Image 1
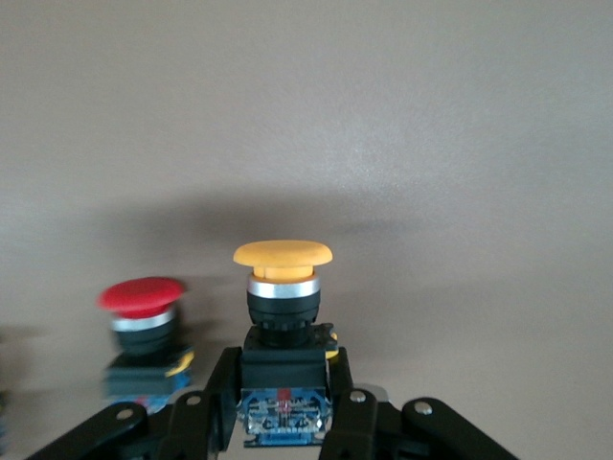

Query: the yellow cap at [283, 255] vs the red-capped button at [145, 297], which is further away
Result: red-capped button
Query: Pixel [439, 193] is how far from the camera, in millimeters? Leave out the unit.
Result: 211
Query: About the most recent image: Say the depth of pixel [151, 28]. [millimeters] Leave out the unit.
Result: 198
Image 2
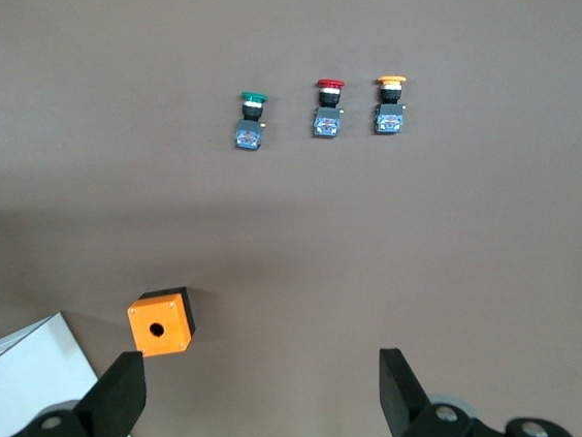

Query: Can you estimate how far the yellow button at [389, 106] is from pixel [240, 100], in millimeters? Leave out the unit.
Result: 214
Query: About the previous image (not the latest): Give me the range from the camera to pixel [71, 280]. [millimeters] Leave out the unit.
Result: 212
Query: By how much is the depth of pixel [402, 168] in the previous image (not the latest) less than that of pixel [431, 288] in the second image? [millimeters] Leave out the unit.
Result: 425
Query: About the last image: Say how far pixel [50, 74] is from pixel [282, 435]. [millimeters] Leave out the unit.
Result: 684
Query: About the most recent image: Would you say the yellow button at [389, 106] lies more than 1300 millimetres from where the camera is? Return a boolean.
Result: False
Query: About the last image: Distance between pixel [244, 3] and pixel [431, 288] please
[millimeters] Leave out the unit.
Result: 513
